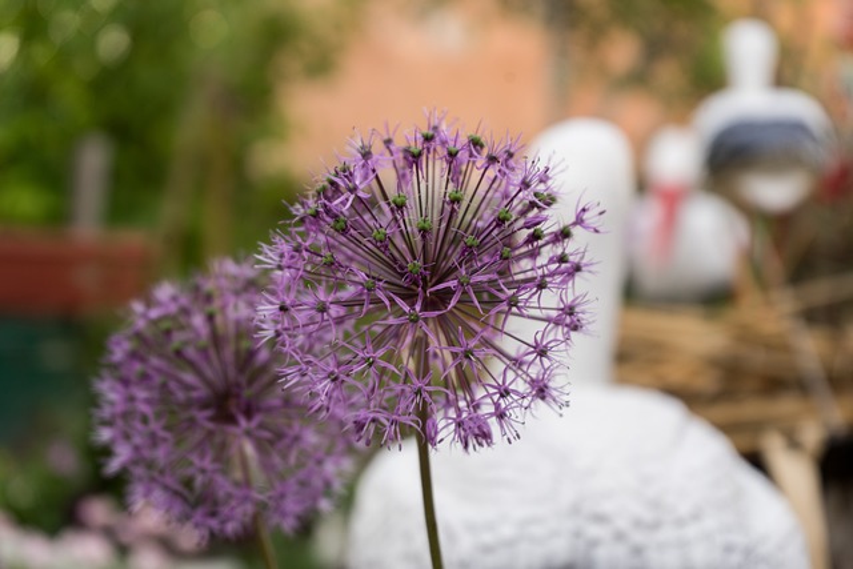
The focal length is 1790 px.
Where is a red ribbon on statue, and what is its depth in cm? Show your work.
Position in the image: (667, 219)
Edge pixels: (660, 263), (671, 184)
Apparent span = √((671 − 660)² + (263 − 184)²) = 80 px
True span ≈ 13.1 cm
Depth = focal length × true span / apparent span = 1790 × 13.1 / 80 = 293.1 cm
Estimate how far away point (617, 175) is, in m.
1.73
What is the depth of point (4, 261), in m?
2.80
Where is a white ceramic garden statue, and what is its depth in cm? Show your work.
Position in the image: (761, 127)
Edge pixels: (739, 20), (780, 213)
Apparent span = √((780 − 739)² + (213 − 20)²) = 197 px
True span ≈ 28.3 cm
Depth = focal length × true span / apparent span = 1790 × 28.3 / 197 = 257.1 cm
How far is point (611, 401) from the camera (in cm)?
167.5
